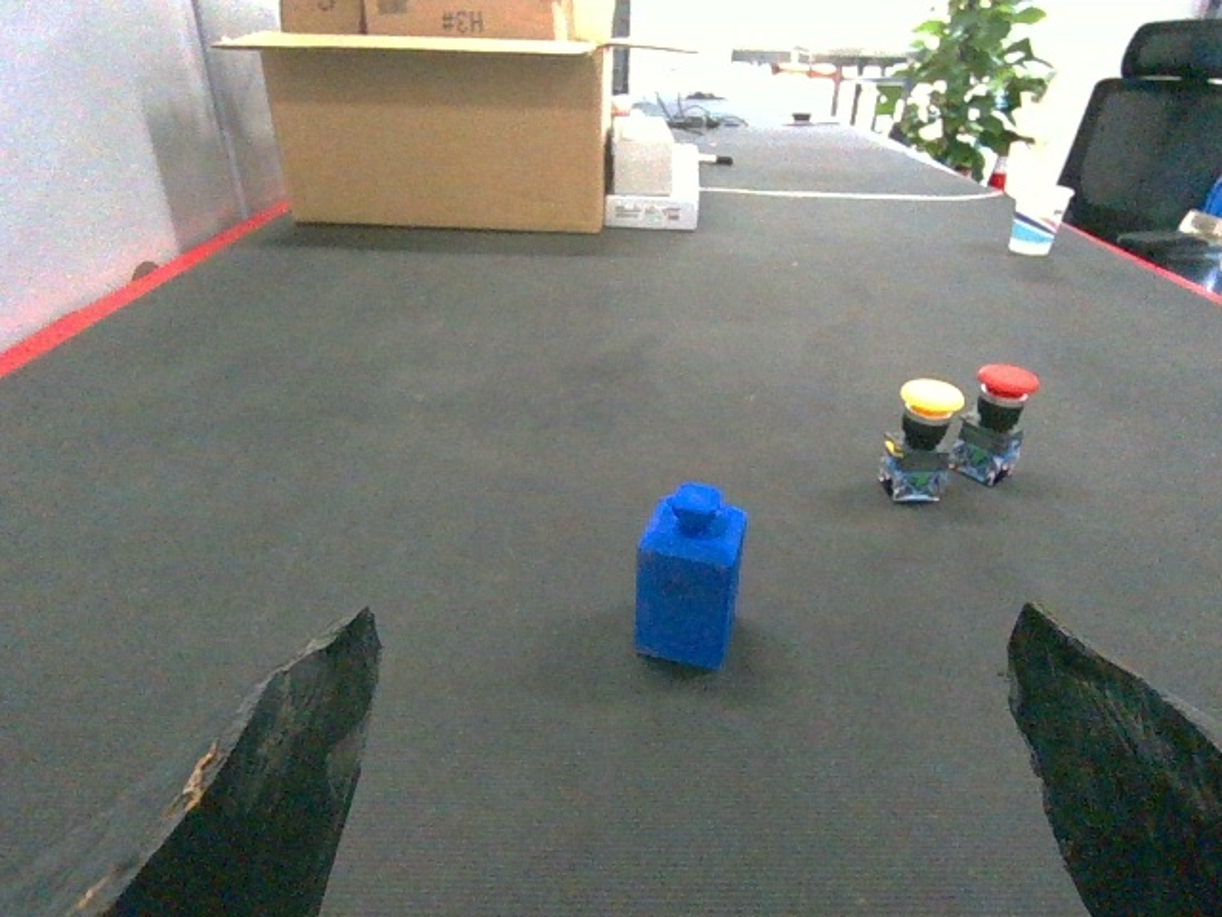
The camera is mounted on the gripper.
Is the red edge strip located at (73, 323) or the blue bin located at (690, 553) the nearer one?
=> blue bin
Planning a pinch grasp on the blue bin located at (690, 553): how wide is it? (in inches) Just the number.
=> 1.8
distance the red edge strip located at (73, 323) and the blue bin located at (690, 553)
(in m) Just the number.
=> 0.779
